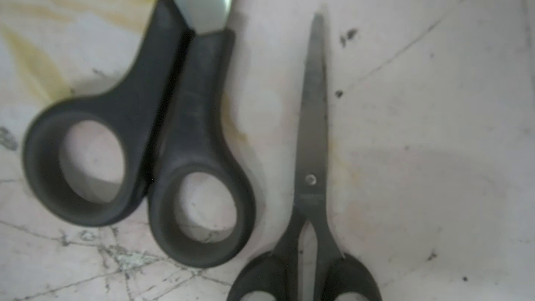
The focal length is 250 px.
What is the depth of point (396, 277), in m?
0.09
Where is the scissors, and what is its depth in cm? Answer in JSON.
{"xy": [160, 111], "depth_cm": 6.4}
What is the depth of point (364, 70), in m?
0.07
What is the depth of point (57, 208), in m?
0.07
